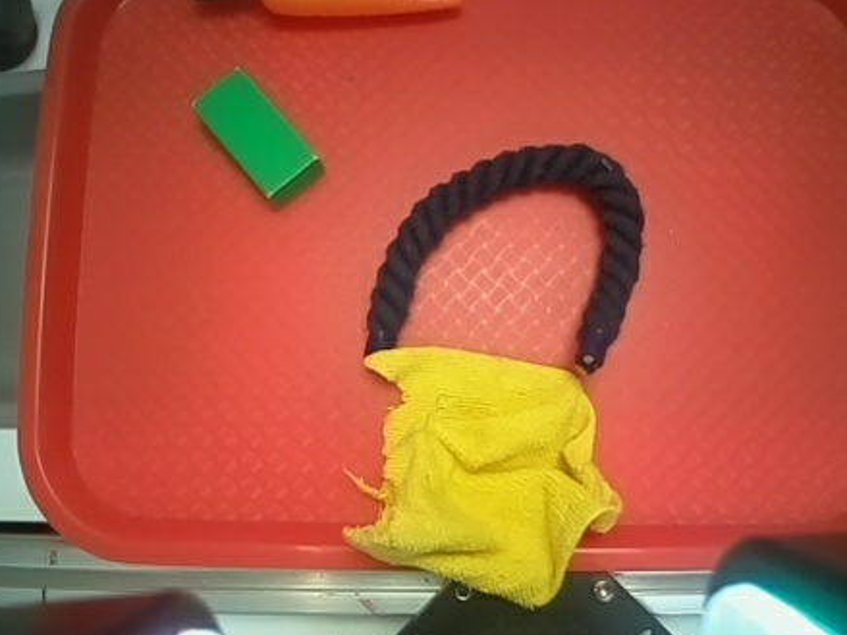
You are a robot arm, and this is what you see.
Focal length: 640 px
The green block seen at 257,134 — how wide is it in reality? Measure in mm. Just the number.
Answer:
30
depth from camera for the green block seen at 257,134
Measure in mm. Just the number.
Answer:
276
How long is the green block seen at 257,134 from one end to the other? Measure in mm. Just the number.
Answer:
63
